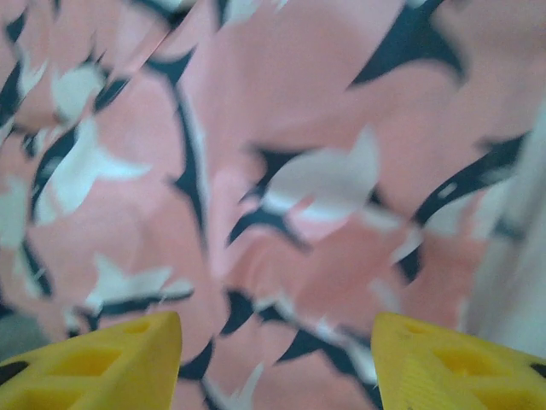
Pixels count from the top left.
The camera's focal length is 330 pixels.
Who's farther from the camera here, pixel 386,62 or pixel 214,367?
pixel 214,367

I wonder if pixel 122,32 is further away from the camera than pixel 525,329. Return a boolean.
true

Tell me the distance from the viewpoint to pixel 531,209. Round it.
about 6 inches

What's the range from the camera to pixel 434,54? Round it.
about 6 inches

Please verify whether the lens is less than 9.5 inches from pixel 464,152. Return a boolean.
true

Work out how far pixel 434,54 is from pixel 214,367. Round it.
about 11 inches

